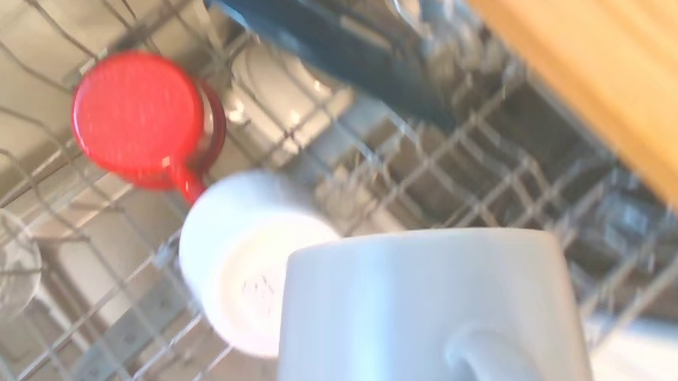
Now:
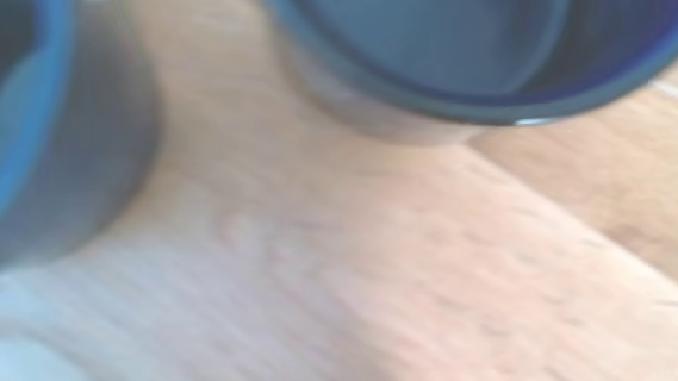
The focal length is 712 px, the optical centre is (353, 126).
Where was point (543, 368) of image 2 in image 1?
out of view
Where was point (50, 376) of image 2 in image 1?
out of view
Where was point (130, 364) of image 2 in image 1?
out of view
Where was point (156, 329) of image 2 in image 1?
out of view
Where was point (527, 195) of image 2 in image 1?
out of view
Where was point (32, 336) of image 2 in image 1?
out of view
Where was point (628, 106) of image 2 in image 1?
out of view
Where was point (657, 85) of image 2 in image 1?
out of view
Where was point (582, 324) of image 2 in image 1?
out of view
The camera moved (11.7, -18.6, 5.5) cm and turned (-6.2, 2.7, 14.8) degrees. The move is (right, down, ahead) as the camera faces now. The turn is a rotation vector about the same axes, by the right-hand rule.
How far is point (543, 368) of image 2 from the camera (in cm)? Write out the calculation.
Same point in image 1: out of view, so can't triangulate
Depth ≈ 21.1 cm
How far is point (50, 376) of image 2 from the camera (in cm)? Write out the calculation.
Same point in image 1: out of view, so can't triangulate
Depth ≈ 19.7 cm
